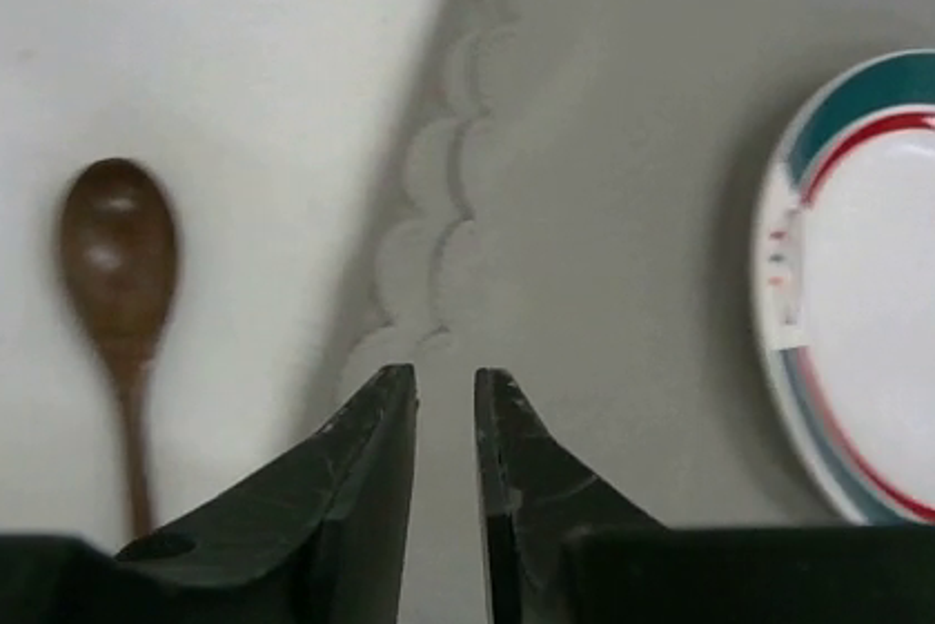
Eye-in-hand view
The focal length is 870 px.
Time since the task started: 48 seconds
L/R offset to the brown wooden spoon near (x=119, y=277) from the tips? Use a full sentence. The left-right offset of the brown wooden spoon near (x=119, y=277) with respect to the end effector is 9.4 centimetres to the left.
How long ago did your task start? 48 seconds ago
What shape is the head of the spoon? The head of the spoon is oval.
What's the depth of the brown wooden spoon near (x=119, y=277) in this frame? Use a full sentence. Looking through the camera, the brown wooden spoon near (x=119, y=277) is about 23.3 centimetres away.
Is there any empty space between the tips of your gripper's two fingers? Yes, there is a gap between the two fingertips.
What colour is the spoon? The spoon is brown.
